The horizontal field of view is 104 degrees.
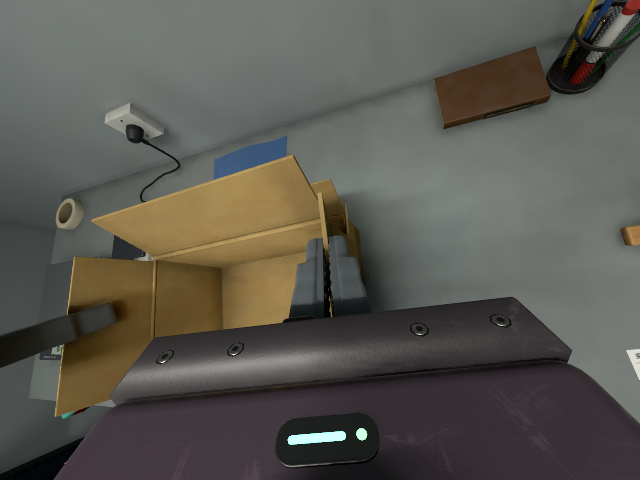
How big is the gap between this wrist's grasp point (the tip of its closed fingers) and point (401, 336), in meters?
0.101

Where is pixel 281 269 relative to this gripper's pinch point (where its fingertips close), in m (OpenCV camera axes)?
(-0.059, 0.034, 0.187)

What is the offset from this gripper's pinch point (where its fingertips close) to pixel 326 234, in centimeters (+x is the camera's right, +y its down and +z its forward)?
(-0.1, -1.0, -1.3)

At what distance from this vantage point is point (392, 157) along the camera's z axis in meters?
0.559

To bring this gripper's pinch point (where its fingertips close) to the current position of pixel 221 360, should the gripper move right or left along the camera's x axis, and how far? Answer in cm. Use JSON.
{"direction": "left", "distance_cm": 3.2}

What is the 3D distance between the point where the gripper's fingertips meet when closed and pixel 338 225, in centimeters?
33.8

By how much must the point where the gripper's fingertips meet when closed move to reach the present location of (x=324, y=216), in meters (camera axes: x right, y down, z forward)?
(-0.002, -0.021, -0.010)

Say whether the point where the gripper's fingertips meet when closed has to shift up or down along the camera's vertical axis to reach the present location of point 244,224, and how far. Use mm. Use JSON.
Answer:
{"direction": "up", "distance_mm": 21}

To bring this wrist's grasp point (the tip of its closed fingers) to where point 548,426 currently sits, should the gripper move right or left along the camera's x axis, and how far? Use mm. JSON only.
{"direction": "right", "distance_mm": 34}

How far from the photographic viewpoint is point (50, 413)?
4.186ft

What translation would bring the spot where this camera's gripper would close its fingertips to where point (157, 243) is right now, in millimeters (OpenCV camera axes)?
(-175, -3, 101)

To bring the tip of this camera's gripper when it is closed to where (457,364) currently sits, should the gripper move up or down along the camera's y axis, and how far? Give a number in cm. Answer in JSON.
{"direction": "down", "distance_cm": 2.2}

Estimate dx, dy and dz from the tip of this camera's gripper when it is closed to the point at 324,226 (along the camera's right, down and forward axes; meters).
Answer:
(-0.002, -0.015, -0.011)

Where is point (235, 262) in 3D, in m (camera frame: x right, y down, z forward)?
(-0.120, 0.032, 0.358)

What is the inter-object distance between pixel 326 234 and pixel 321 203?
2.0 cm

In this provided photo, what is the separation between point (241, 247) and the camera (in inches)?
10.96

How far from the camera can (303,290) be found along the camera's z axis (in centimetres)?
11.1

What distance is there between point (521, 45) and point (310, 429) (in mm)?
740

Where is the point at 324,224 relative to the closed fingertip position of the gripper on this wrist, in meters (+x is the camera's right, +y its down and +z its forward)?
(-0.002, -0.016, -0.011)
